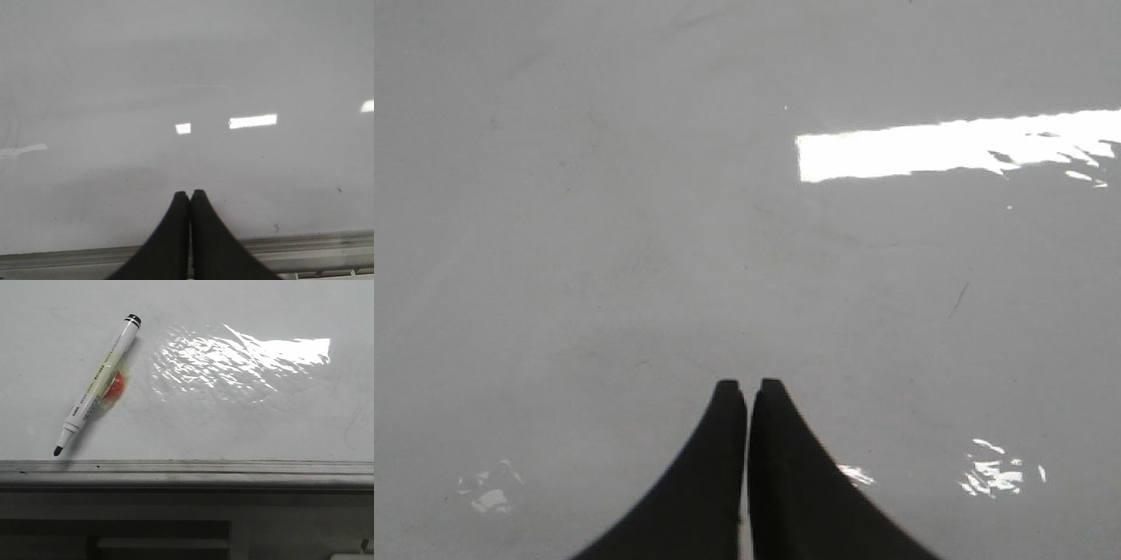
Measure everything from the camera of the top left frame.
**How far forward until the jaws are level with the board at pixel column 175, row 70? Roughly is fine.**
Approx. 6 cm.

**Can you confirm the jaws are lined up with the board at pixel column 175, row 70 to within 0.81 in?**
no

